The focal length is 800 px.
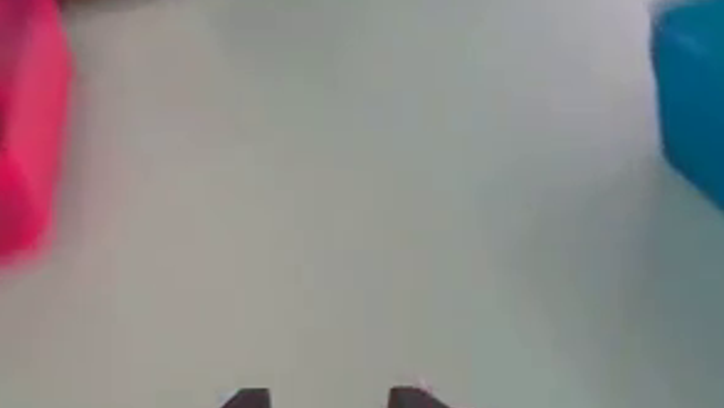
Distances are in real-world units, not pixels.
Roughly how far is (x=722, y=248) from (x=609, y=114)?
108 millimetres

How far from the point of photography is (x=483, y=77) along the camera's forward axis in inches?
18.47

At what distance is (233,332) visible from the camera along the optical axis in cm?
33.6

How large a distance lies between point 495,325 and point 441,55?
0.221m

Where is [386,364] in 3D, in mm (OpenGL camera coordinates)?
(9, -62, -310)

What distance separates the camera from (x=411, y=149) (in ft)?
1.389

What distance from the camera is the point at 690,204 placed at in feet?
1.179

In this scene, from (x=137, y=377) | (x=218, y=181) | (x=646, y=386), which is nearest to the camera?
(x=646, y=386)

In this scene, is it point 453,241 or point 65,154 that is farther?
point 65,154

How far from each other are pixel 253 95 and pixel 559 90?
0.579 ft

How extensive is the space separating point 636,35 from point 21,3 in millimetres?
403

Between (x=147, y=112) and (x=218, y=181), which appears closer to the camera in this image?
(x=218, y=181)

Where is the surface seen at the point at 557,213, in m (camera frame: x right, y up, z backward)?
(0.084, -0.005, -0.367)

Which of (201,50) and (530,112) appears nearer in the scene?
(530,112)

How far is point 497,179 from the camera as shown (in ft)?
1.290

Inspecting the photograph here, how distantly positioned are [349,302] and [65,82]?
30.0 centimetres

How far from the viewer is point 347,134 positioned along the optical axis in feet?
1.460

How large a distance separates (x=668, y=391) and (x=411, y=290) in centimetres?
10.6

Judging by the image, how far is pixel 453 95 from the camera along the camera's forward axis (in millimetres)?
458

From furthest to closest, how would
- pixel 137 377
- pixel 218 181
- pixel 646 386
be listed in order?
1. pixel 218 181
2. pixel 137 377
3. pixel 646 386

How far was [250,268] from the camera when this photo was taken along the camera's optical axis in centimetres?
36.8

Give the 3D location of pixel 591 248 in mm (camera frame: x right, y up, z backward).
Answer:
(94, -19, -346)

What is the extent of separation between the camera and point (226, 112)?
1.589 ft
